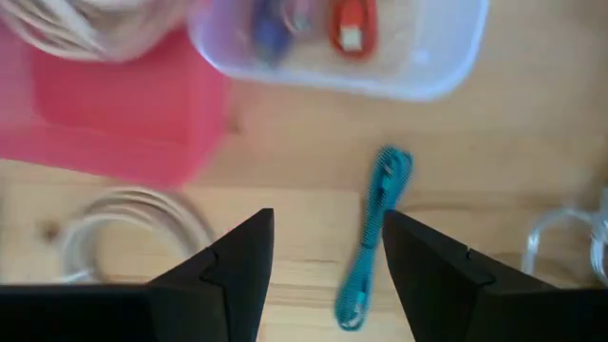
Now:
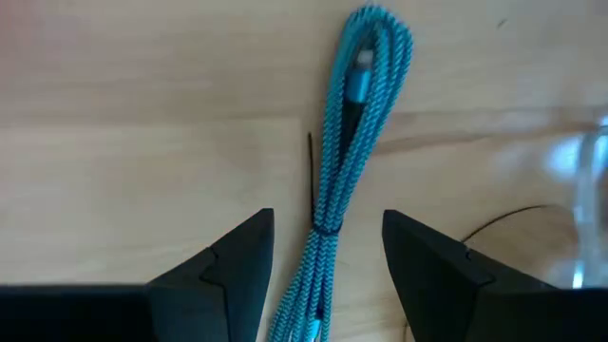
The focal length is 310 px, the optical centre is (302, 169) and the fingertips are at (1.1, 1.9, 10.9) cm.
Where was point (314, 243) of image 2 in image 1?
[360, 254]
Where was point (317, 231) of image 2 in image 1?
[363, 246]
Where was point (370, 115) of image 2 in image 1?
[391, 193]
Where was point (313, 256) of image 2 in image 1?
[360, 260]
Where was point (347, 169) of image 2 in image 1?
[378, 216]
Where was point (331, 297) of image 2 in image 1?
[370, 284]
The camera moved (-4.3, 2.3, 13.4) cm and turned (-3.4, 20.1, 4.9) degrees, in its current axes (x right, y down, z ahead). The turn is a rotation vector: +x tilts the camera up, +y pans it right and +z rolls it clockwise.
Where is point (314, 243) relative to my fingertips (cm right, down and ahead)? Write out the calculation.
Match in image 1: (360, 254)
Lens distortion: small
Corrected for the turn = (360, 254) rotated by (3.4, -20.1, -4.9) degrees = (256, 233)
Shift in x = 256 - 314 = -58 px
Pixels from centre = 256 - 302 = -46 px
Depth = (focal length * move right - pixels from centre * move ahead) / shift = (310 * (-4.3) - (-46) * 13.4) / (-58) = (-1333 - (-616.4)) / (-58) = -716.6 / (-58) = 12.4 cm
Right of the camera = (x - centre x) * depth / focal length = (314 - 302) * 12.4 / 310 = 0.5 cm
Down from the camera = (y - centre y) * depth / focal length = (243 - 169) * 12.4 / 310 = 3.0 cm
Offset = (right, down, depth) - fingertips = (0.5, 3.0, 12.4) - (1.1, 1.9, 10.9) = (-0.6, 1.1, 1.5) cm
Between the fingers? maybe
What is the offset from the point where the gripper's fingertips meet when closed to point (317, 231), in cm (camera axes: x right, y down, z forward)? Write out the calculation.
Match in image 1: (363, 246)
Lens distortion: small
Corrected for the turn = (363, 246) rotated by (3.4, -20.1, -4.9) degrees = (259, 225)
Shift in x = 259 - 317 = -58 px
Pixels from centre = 259 - 302 = -43 px
Depth = (focal length * move right - pixels from centre * move ahead) / shift = (310 * (-4.3) - (-43) * 13.4) / (-58) = (-1333 - (-576.2)) / (-58) = -756.8 / (-58) = 13.0 cm
Right of the camera = (x - centre x) * depth / focal length = (317 - 302) * 13.0 / 310 = 0.6 cm
Down from the camera = (y - centre y) * depth / focal length = (231 - 169) * 13.0 / 310 = 2.6 cm
Offset = (right, down, depth) - fingertips = (0.6, 2.6, 13.0) - (1.1, 1.9, 10.9) = (-0.5, 0.7, 2.1) cm
Between the fingers? no
